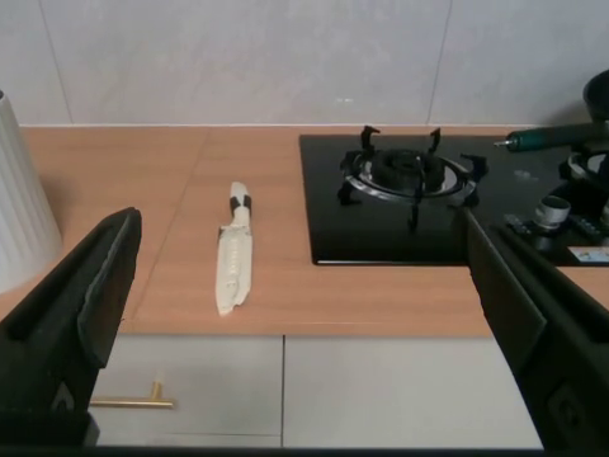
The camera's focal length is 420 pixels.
How far away does the knife located at (234, 249) sit from the point where this was shot?
Answer:
451 millimetres
I need to know which of the spot at pixel (230, 286) and the spot at pixel (103, 389) is farther from the camera.
Answer:
The spot at pixel (103, 389)
checking depth order, the spot at pixel (286, 97) or the spot at pixel (340, 234) nearer the camera?
Answer:
The spot at pixel (340, 234)
What distance separates the spot at pixel (283, 399) from the camera?
Answer:
553 millimetres
